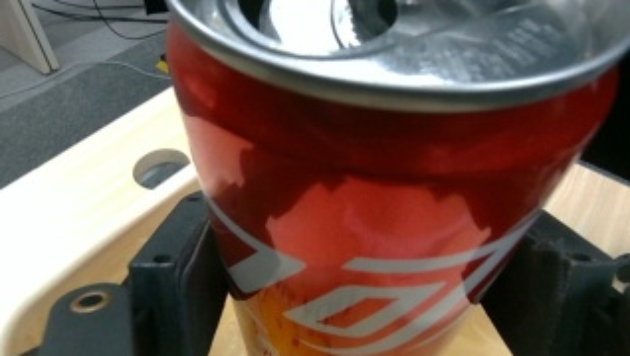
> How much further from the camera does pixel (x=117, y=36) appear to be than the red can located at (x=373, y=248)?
Something like 164.8 cm.
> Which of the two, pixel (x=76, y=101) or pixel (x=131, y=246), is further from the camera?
Pixel (x=76, y=101) is the more distant one.
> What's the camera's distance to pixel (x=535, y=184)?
Close to 5.3 cm.
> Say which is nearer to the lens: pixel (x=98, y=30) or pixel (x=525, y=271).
Pixel (x=525, y=271) is closer.
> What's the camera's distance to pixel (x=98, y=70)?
Roughly 156.0 cm from the viewpoint.
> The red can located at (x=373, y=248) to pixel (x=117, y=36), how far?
Looks like 191.1 cm.
